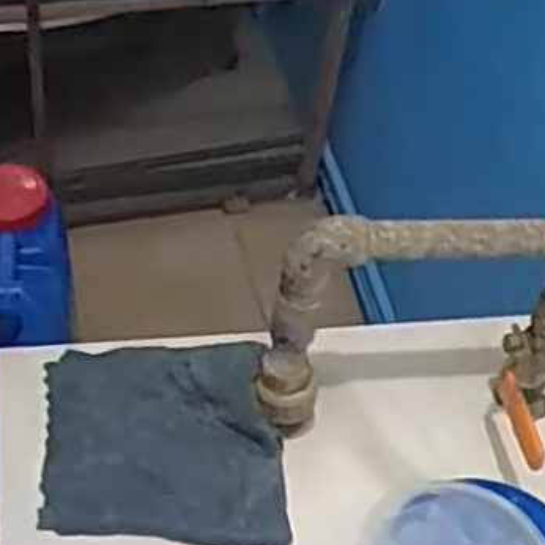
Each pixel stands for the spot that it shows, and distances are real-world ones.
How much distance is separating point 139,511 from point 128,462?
34mm

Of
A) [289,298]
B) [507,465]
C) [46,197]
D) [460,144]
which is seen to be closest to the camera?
[289,298]

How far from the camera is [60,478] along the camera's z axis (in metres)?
0.638

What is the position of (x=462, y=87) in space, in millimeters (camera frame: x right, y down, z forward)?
(339, -330, 1904)

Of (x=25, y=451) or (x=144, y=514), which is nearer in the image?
(x=144, y=514)

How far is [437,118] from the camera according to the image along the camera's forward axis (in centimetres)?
196.4

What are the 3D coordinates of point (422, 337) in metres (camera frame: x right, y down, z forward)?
(0.109, 0.048, 0.763)

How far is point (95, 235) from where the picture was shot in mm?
2103

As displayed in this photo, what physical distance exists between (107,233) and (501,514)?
62.34 inches

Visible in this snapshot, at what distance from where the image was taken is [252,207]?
83.39 inches

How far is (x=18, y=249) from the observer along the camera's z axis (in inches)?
57.32

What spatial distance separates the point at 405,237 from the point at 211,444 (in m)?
0.187

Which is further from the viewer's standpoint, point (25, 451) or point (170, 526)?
point (25, 451)

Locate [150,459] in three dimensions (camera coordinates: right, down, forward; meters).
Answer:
(-0.078, 0.119, 0.650)

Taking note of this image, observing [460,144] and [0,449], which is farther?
[460,144]

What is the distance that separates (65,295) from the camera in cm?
143.1

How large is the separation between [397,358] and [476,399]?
6.3cm

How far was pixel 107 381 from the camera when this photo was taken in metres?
0.674

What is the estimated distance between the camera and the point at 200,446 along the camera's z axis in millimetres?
655

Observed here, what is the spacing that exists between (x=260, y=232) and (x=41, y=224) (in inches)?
28.98

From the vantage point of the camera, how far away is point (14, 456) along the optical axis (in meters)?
0.715

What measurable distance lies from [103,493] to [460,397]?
0.256 m

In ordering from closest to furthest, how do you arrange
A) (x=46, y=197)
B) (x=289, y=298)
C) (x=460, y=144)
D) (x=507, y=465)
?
(x=289, y=298), (x=507, y=465), (x=46, y=197), (x=460, y=144)
